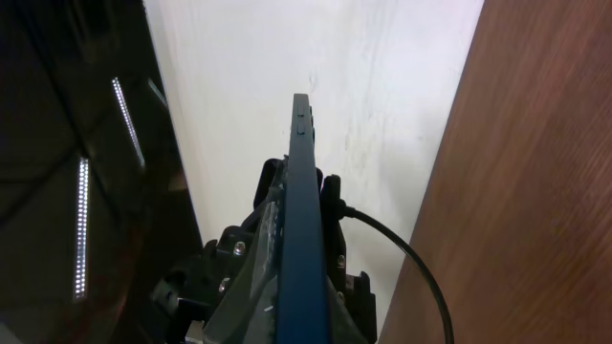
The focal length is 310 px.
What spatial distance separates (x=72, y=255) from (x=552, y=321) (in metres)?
2.72

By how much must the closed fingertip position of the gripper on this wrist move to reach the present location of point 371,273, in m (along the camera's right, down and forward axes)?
(0.139, 0.175, 0.538)

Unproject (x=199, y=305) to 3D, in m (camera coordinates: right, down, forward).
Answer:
(-0.055, 0.071, 0.162)

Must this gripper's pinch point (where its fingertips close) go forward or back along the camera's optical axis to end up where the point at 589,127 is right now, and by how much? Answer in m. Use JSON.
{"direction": "forward", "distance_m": 0.161}

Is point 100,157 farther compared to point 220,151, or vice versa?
point 100,157

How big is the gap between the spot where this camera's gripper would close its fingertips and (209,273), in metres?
0.10

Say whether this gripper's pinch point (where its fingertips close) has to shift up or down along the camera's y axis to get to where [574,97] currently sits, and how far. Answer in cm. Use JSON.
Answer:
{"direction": "up", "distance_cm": 9.8}

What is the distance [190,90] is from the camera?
38.6cm

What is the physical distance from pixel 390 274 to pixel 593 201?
433 mm

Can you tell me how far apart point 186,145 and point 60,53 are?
2.45 meters

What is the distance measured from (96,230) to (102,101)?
1018mm

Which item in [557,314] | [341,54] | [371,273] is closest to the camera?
[557,314]

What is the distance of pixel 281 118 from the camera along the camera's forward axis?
1.384ft

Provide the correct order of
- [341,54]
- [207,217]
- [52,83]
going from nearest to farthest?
1. [341,54]
2. [207,217]
3. [52,83]

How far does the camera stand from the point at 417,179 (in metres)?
0.51

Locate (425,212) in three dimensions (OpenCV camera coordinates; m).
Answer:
(0.212, 0.072, 0.540)

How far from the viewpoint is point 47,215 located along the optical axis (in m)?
2.09

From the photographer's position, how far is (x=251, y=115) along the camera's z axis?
16.27 inches

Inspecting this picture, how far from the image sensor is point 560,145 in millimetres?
281

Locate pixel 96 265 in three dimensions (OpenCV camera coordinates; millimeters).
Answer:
(-1566, 712, 2325)

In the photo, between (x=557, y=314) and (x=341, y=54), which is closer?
(x=557, y=314)

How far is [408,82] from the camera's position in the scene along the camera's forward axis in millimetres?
412

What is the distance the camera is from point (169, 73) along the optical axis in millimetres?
372

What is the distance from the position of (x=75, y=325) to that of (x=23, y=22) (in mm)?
1992

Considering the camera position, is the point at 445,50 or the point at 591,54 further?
the point at 445,50

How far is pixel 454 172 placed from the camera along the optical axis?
447 millimetres

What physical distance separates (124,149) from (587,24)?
291.5cm
